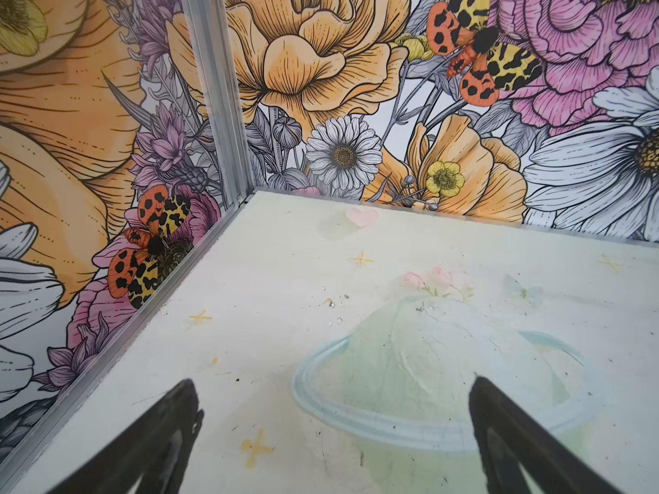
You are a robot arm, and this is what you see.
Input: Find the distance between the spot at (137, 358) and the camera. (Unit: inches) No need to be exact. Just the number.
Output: 11
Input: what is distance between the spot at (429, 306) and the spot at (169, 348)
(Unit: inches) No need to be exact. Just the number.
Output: 11
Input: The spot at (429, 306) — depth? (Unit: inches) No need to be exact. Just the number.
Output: 12
